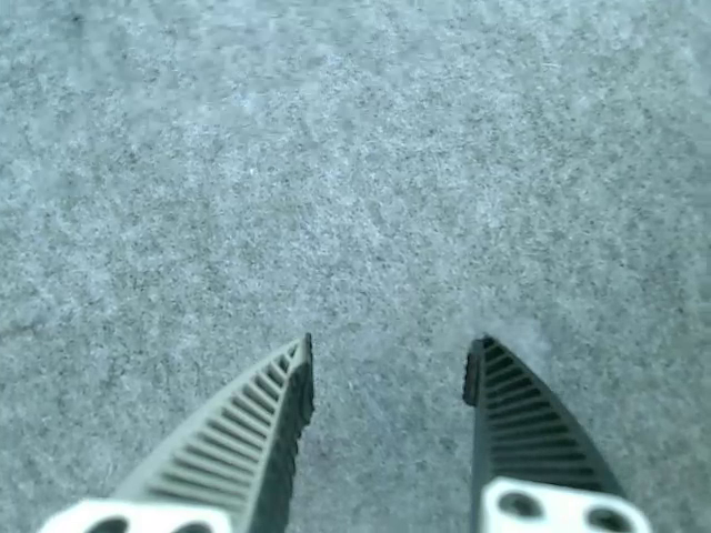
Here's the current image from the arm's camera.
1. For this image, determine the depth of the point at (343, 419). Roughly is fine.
0.18 m
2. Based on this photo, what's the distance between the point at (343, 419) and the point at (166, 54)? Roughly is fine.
0.14 m
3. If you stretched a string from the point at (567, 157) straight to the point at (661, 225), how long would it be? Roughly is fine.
0.04 m
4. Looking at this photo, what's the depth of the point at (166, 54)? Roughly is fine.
0.18 m
